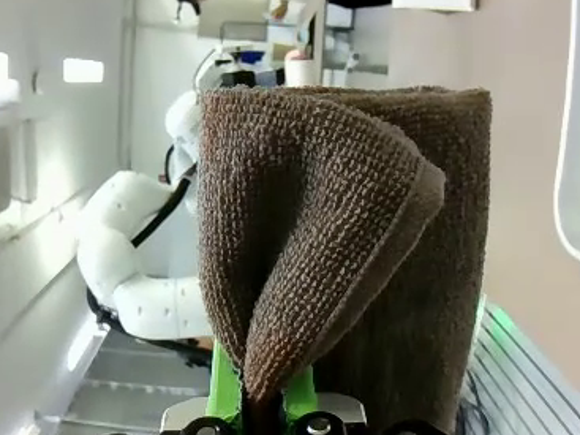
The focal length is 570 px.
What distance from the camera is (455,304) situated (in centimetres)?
13.9

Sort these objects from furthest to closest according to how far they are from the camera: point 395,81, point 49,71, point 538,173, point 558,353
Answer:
point 49,71 → point 395,81 → point 538,173 → point 558,353

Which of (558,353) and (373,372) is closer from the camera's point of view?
(373,372)

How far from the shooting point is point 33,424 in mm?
3445

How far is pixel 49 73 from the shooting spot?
11.877 feet

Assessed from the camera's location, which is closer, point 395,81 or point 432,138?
point 432,138

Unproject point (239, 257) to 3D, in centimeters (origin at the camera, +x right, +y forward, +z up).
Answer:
(-1.1, 12.1, -0.8)

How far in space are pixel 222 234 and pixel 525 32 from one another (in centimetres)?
54.3

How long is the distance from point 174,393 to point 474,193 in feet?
15.722

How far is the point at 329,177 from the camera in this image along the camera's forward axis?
0.114 meters

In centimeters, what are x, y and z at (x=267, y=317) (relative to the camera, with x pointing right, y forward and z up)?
(-0.4, 11.7, -2.0)

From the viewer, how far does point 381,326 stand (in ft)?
0.449

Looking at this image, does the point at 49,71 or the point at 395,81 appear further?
the point at 49,71

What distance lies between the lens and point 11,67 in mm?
3052

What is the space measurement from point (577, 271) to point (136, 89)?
5.372 metres

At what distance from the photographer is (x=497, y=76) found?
0.633m

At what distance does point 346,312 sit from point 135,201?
103.1 cm

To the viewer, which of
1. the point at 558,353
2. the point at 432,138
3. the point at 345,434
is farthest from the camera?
the point at 558,353

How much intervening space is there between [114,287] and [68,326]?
3499 mm

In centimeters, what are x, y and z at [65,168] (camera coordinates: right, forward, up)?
(-165.1, 402.9, 35.5)

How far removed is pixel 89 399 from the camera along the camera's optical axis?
14.292 ft

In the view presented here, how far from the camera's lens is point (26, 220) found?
3.390 metres

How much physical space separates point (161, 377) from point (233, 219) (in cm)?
488.9
